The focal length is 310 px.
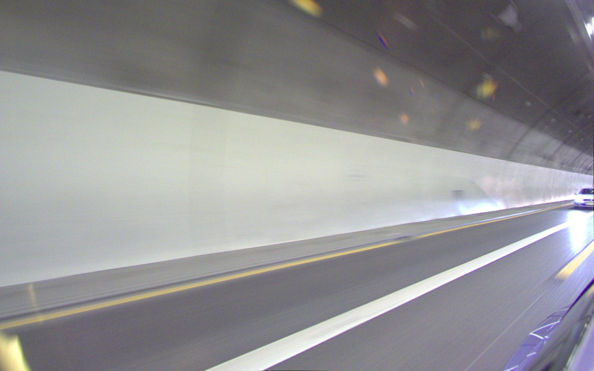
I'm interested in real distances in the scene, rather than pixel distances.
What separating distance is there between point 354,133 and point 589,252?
614 centimetres

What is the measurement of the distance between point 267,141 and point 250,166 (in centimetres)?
74

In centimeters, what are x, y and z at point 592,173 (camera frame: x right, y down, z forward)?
(4117, -117, 4218)

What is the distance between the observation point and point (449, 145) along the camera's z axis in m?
13.5

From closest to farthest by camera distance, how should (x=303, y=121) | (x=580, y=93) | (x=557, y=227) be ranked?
(x=303, y=121), (x=557, y=227), (x=580, y=93)

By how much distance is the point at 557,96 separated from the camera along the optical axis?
54.8 ft

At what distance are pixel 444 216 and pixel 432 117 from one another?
4407mm

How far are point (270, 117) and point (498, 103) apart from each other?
12.1 metres

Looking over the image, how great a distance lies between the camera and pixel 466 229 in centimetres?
1014

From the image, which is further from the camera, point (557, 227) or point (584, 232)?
point (557, 227)

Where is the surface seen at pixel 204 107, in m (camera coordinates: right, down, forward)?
(-1.83, -1.47, 6.29)

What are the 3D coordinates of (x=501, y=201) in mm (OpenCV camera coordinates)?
(12682, 1143, 18643)

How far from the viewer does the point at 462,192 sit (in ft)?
49.9

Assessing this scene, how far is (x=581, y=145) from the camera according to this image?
28583mm

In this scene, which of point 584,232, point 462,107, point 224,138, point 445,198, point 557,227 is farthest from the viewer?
point 445,198

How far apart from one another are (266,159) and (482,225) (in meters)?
8.86

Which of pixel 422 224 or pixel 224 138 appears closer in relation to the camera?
pixel 224 138

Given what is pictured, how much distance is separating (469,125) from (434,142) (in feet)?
8.09

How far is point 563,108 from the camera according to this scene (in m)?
18.8

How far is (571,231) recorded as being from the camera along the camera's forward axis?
9.95 metres

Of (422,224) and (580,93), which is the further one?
(580,93)

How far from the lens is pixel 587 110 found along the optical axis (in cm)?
2094

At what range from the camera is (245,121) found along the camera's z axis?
23.0 feet
